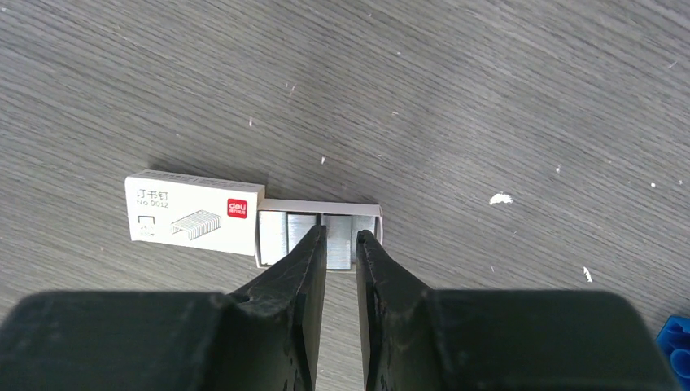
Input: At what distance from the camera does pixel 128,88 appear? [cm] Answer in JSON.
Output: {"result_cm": 15}
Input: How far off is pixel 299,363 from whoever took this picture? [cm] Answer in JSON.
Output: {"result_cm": 8}
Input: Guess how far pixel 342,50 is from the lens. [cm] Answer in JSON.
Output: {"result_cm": 14}
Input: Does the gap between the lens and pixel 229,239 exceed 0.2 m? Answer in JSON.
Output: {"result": false}
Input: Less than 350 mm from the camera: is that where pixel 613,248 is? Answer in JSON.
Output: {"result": true}
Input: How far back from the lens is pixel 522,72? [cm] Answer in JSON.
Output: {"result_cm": 14}
